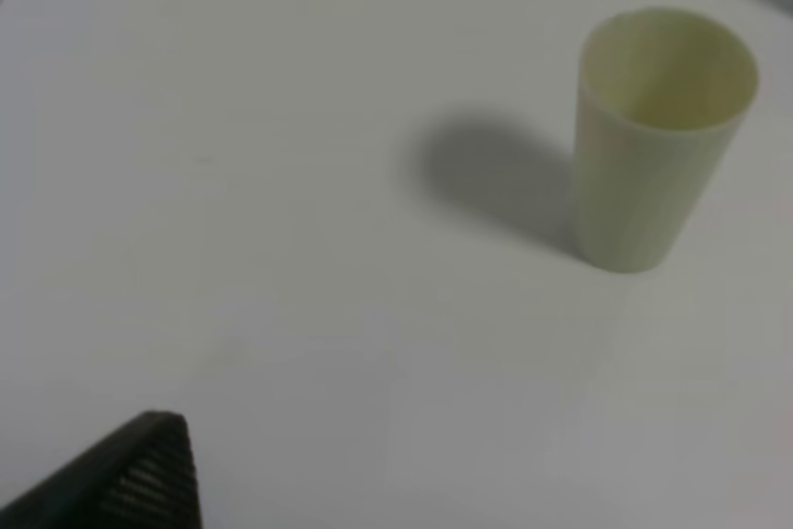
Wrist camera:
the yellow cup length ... 0.104 m.
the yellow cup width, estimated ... 0.058 m.
